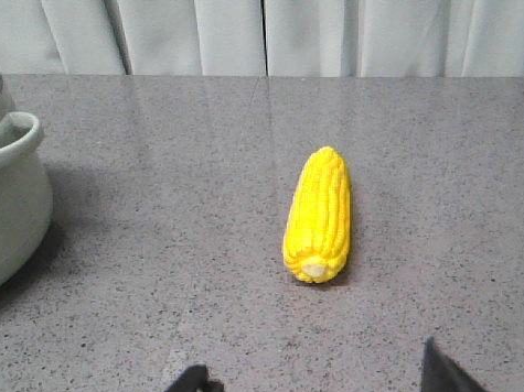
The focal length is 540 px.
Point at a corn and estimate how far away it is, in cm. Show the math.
Pixel: (317, 236)
Opposite edges: (289, 213), (350, 216)
Span in the image = √((350 − 289)² + (216 − 213)²) = 61 px
Actual span ≈ 4.9 cm
Distance = focal length × actual span / span in the image = 540 × 4.9 / 61 = 43.4 cm
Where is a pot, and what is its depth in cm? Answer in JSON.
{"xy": [6, 198], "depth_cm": 38.4}
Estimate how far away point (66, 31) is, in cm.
72.9
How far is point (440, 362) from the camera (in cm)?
10.7
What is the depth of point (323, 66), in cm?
75.4
